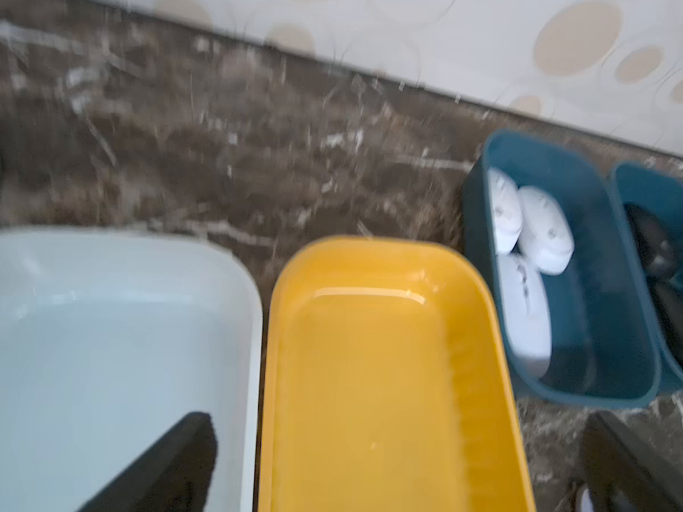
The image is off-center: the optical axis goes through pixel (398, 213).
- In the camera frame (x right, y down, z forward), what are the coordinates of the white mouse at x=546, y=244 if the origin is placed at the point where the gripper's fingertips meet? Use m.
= (0.155, -0.024, 0.297)
